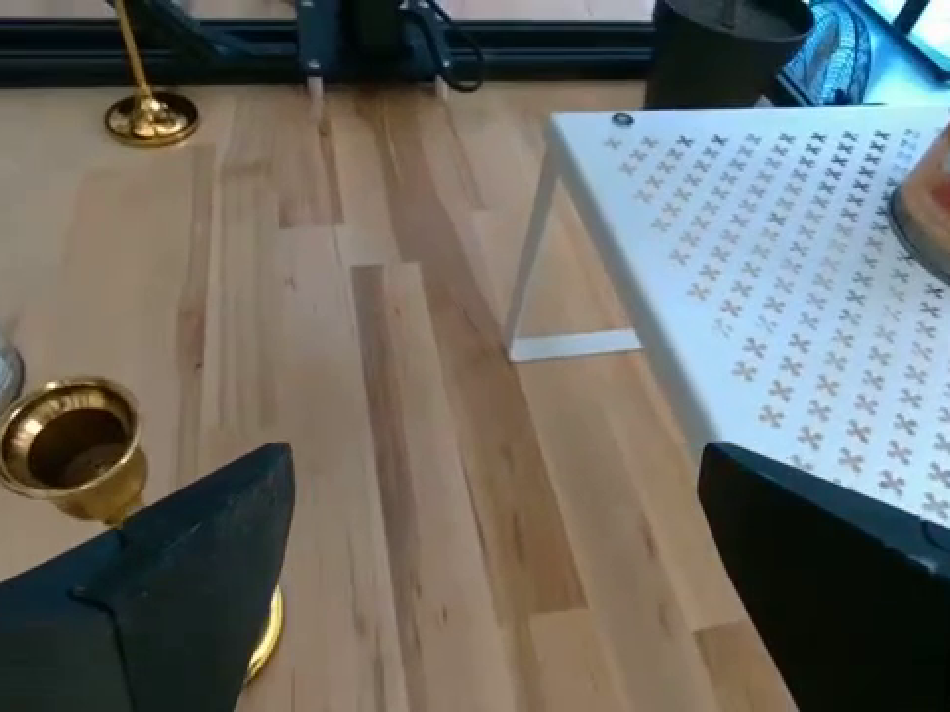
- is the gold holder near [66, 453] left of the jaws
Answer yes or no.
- Yes.
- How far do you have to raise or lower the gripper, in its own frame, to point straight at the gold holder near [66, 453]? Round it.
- Down 0.02 metres.
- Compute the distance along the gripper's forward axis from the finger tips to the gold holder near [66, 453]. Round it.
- 0.04 metres.
